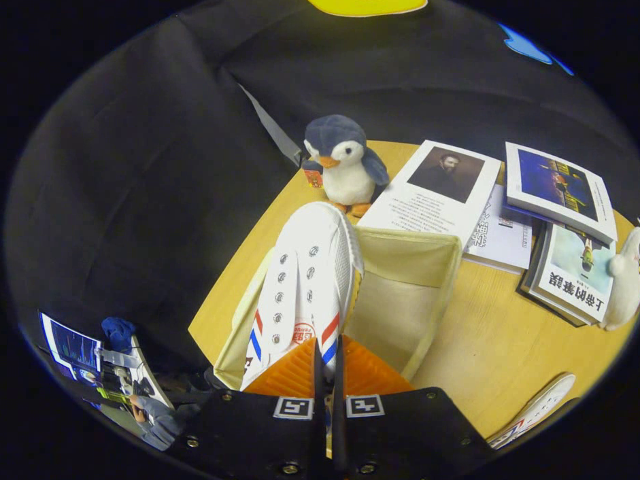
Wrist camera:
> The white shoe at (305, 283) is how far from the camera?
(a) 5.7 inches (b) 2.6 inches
a
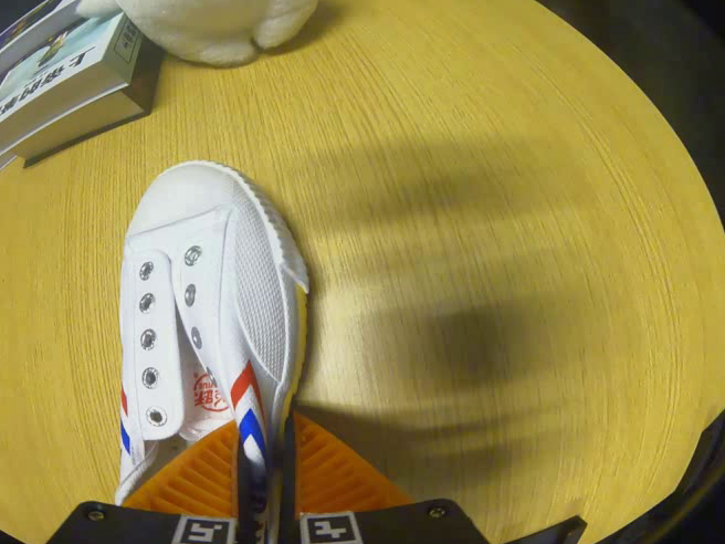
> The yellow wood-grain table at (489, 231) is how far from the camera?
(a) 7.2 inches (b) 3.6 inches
a
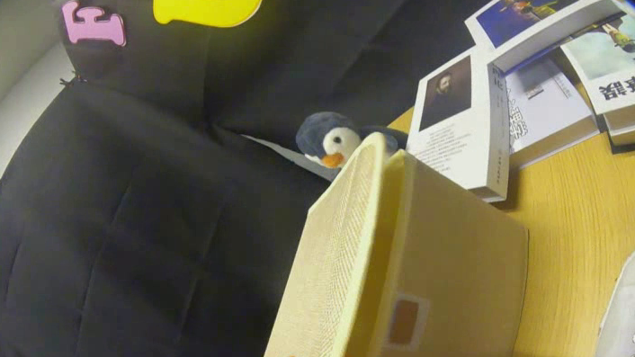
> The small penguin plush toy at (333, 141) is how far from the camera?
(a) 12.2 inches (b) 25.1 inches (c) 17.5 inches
c
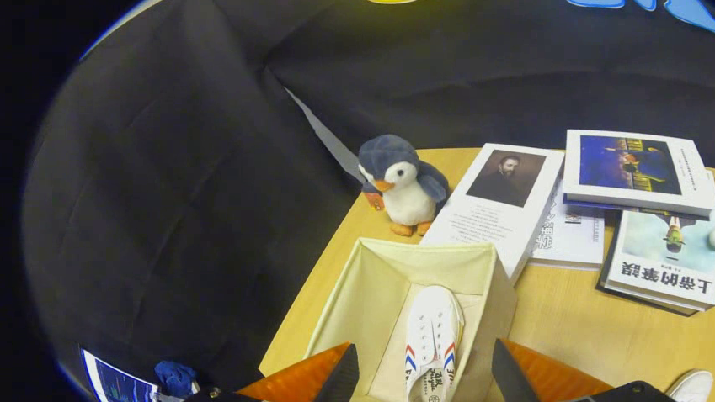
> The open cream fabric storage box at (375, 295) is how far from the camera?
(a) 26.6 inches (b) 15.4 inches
b
